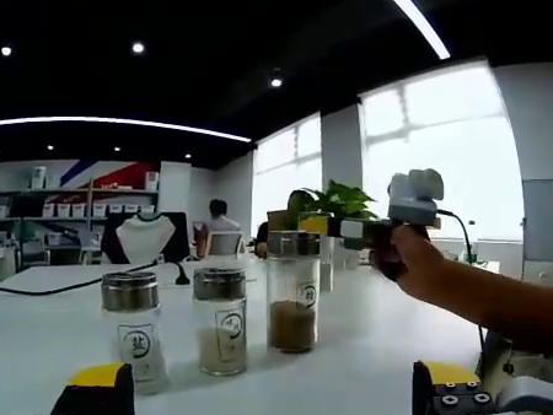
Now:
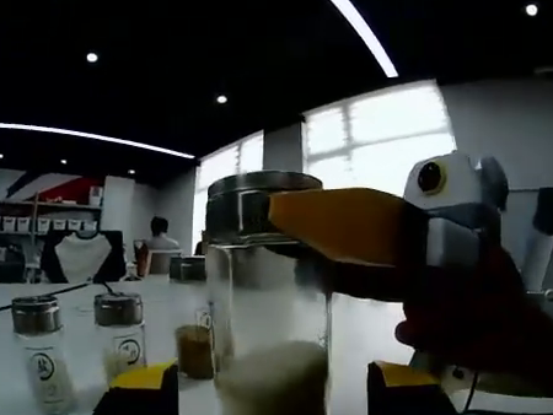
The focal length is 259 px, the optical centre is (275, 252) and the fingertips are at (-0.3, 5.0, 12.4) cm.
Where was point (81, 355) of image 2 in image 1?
[175, 331]
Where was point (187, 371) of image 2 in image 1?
[281, 346]
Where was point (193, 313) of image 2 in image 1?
[291, 288]
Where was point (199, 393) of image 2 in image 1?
[298, 366]
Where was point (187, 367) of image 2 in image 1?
[282, 342]
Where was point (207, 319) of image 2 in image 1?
[308, 294]
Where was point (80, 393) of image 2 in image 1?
[172, 371]
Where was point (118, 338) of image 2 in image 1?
[221, 312]
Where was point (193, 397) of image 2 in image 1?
[292, 371]
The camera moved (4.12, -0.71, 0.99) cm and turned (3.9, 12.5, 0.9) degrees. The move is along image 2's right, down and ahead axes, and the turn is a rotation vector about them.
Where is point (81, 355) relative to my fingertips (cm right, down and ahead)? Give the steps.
Same point in image 1: (175, 331)
Lens distortion: too large to triangulate
Depth ≈ 23.0 cm
Right of the camera ≈ -23.5 cm
Down from the camera ≈ 12.5 cm
Offset = (right, down, depth) - fingertips = (-23.5, 12.5, 23.0) - (-0.3, 5.0, 12.4) = (-23.2, 7.5, 10.6) cm
Between the fingers? no
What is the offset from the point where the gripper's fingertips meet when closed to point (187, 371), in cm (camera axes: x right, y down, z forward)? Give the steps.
Same point in image 1: (281, 346)
Lens distortion: too large to triangulate
Depth ≈ 23.0 cm
Right of the camera ≈ -8.8 cm
Down from the camera ≈ 11.9 cm
Offset = (right, down, depth) - fingertips = (-8.8, 11.9, 23.0) - (-0.3, 5.0, 12.4) = (-8.5, 6.9, 10.6) cm
Between the fingers? no
